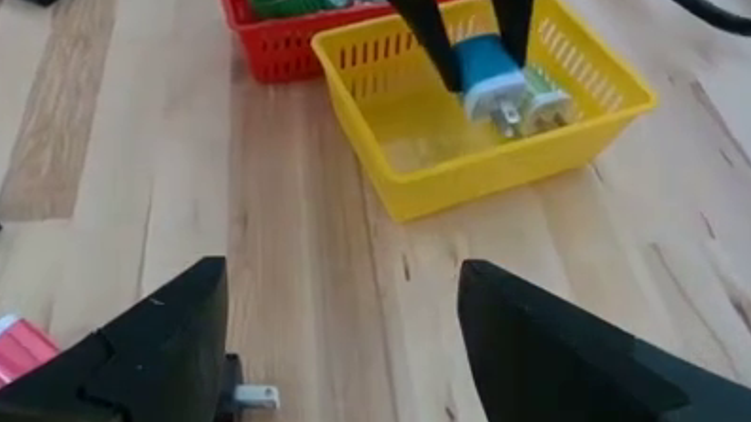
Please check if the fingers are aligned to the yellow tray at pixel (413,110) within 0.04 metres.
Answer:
No
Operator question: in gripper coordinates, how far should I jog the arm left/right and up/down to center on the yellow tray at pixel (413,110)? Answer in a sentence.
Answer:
It's 0.069 metres right and 0.040 metres down in the gripper's frame.
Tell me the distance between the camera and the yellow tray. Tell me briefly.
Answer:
Roughly 0.385 metres from the viewpoint.
